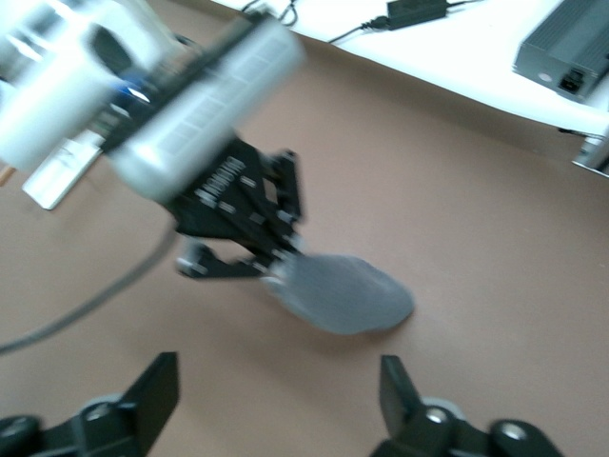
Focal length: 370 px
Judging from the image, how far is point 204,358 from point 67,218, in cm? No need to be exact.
44 centimetres
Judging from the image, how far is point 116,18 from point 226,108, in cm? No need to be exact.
8 centimetres
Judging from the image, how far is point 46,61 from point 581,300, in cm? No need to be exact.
59 centimetres
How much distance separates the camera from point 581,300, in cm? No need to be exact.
47 centimetres
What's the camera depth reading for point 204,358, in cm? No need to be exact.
57 centimetres
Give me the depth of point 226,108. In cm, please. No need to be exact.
21 centimetres
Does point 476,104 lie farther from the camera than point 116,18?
yes
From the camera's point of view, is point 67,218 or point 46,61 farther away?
point 67,218
